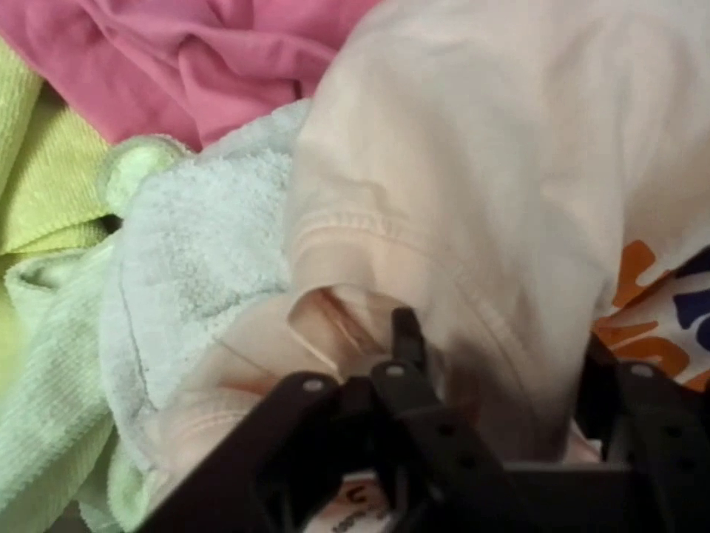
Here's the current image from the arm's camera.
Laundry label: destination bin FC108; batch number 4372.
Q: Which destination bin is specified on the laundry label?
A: FC108
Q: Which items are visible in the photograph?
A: A peach garment, a pink cloth, and white, yellow and pale green cloths are visible, along with a black gripper.
Q: Compute the depth of the point at 301,312 in camera coordinates.
A: About 16 cm.
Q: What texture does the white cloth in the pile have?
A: Fuzzy, like terry cloth
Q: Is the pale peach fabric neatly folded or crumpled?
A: The pale peach fabric is crumpled.
Q: How far away from the viewer does the peach garment at 461,149 sit?
A: About 15 cm.
